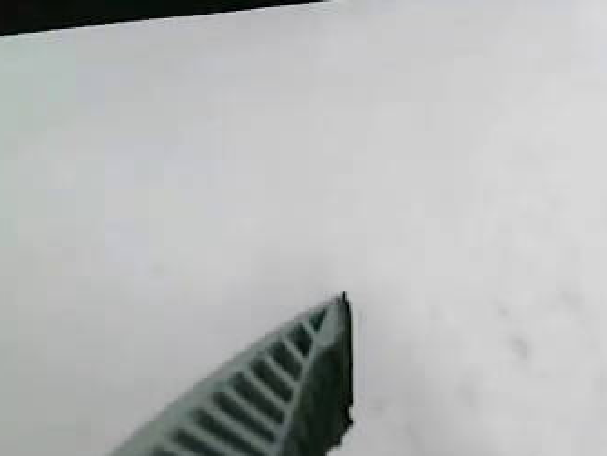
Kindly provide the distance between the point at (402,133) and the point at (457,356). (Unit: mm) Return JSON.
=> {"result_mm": 133}
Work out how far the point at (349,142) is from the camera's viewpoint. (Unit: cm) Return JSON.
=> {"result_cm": 42.0}
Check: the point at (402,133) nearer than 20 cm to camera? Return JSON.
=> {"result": false}
